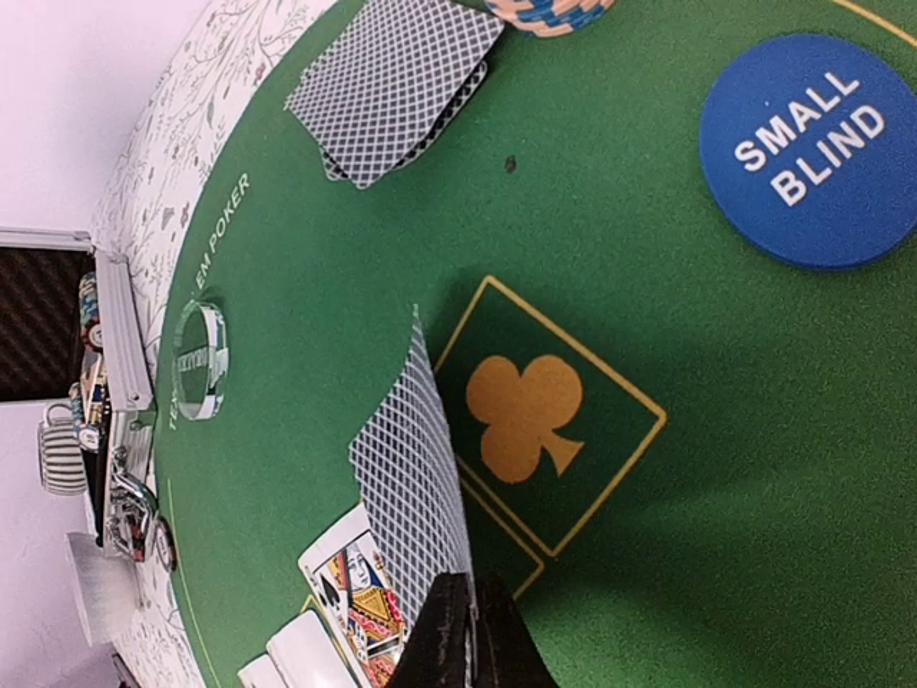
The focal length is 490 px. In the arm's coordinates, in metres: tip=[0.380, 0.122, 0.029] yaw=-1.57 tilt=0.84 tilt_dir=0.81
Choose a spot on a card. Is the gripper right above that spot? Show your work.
Card: pixel (341, 566)
Where the gripper would land: (517, 565)
Gap right in the picture ≈ -0.065 m
Gap up in the picture ≈ -0.014 m
Picture right, in the arm's axes = (cos(yaw), sin(yaw)) = (cos(-1.57), sin(-1.57)) = (0.001, -1.000)
Picture up, in the arm's axes = (-sin(yaw), cos(yaw)) = (1.000, 0.001)
Move = gap right * picture right + gap up * picture up = -0.065 * (0.001, -1.000) + (-0.014) * (1.000, 0.001) = (-0.014, 0.065) m
New position = tip + move = (0.380, 0.122) + (-0.014, 0.065) = (0.366, 0.187) m
Distance to move = sqrt((-0.014)^2 + 0.065^2) = 0.066 m
Lined up (within 0.02 m)? 0.066 >= 0.02, so no
